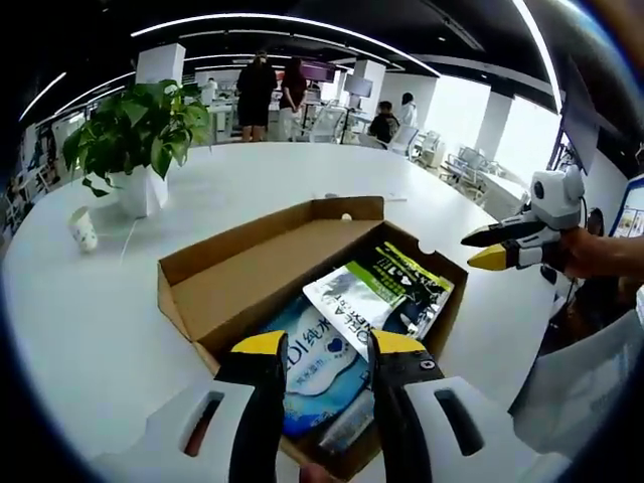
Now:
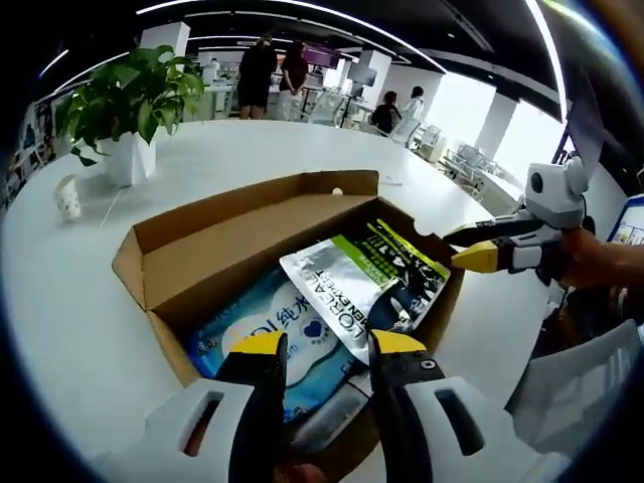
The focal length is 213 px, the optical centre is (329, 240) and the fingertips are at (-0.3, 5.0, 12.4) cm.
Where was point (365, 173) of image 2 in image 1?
[371, 199]
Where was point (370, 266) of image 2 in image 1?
[381, 287]
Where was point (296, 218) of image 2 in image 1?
[311, 247]
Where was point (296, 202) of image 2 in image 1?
[309, 228]
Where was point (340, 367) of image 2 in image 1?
[360, 376]
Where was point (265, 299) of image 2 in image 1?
[292, 322]
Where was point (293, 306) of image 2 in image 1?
[317, 327]
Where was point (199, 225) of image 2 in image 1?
[221, 256]
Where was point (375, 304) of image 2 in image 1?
[387, 320]
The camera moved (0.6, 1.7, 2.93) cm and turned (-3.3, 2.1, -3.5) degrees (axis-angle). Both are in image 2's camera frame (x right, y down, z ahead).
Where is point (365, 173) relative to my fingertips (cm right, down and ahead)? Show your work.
Match in image 1: (371, 199)
Lens distortion: too large to triangulate
Depth by eye ≈ 29.5 cm
Right of the camera ≈ 5.2 cm
Down from the camera ≈ -9.6 cm
From the fingertips = (right, down, depth) - fingertips = (5.2, -9.6, 29.5) - (-0.3, 5.0, 12.4) = (5.5, -14.6, 17.1) cm
Would closing now pinch that exact spot? no
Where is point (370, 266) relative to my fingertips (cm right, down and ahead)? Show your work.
Match in image 1: (381, 287)
Lens distortion: too large to triangulate
Depth by eye ≈ 20.4 cm
Right of the camera = (x - centre x) * depth / focal length = (370 - 329) * 20.4 / 213 = 3.9 cm
Down from the camera = (y - centre y) * depth / focal length = (266 - 240) * 20.4 / 213 = 2.5 cm
From the fingertips = (right, down, depth) - fingertips = (3.9, 2.5, 20.4) - (-0.3, 5.0, 12.4) = (4.2, -2.5, 8.0) cm
Would closing now pinch that exact spot? no
